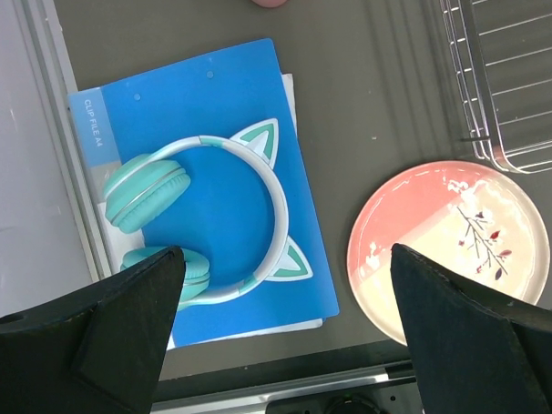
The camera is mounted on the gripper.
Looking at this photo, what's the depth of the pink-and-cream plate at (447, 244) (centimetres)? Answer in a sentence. The distance between the lens and the pink-and-cream plate at (447, 244) is 37.7 cm.
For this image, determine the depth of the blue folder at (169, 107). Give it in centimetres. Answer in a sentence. Relative to the camera, the blue folder at (169, 107) sits at a depth of 39.6 cm.
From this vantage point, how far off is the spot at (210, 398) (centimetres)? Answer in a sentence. The camera is separated from the spot at (210, 398) by 43.9 cm.
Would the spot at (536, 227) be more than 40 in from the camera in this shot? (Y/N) N
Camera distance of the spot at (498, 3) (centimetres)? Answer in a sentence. From the lens, the spot at (498, 3) is about 35.6 cm away.
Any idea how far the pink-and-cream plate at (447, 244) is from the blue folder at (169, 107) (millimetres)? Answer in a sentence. Between the pink-and-cream plate at (447, 244) and the blue folder at (169, 107), the distance is 338 mm.
